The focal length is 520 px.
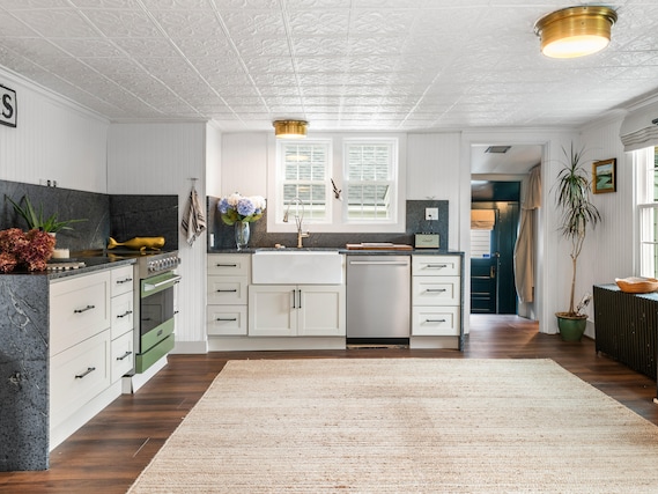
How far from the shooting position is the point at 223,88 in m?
4.00

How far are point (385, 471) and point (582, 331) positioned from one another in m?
3.75

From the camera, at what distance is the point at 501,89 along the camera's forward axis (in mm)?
4007

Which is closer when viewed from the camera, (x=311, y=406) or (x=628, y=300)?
(x=311, y=406)

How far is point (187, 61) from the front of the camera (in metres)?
3.38

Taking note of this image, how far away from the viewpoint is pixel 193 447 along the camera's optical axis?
2823 millimetres

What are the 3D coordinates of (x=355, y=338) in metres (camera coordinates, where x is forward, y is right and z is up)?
(5.19, 0.27, -0.92)

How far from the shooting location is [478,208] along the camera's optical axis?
7.59 metres

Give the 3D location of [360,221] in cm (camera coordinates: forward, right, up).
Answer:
(589, 36, 29)

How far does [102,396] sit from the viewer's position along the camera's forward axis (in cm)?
349

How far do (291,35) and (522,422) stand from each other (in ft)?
8.72

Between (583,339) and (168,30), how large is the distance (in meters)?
4.99

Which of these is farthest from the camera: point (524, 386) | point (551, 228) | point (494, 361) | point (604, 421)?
point (551, 228)

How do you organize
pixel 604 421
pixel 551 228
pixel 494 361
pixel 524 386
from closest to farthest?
pixel 604 421 < pixel 524 386 < pixel 494 361 < pixel 551 228

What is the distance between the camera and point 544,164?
19.0ft

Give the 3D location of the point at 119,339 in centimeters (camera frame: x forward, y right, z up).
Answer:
(364, -146, -64)

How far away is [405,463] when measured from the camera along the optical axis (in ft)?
8.50

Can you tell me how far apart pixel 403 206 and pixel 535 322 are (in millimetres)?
2521

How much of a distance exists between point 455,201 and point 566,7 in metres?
3.36

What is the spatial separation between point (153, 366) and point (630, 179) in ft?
15.2

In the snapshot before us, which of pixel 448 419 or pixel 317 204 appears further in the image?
pixel 317 204

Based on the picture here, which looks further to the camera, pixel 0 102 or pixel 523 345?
pixel 523 345

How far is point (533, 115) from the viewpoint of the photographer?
16.3 ft
